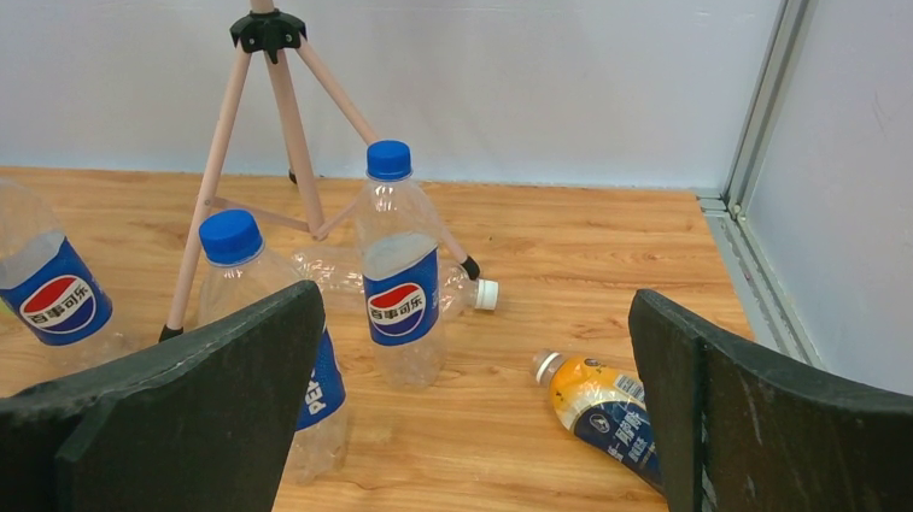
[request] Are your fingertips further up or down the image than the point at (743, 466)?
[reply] Up.
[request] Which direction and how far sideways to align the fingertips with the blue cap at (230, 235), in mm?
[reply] Left by 137 mm.
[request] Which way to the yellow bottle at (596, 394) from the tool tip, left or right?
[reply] Right.
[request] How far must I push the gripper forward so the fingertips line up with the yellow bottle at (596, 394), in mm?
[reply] About 78 mm.
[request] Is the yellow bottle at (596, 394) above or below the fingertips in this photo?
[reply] Below.
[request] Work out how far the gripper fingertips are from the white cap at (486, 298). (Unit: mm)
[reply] About 386 mm.
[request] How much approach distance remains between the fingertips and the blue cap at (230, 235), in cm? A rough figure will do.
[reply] About 9 cm.
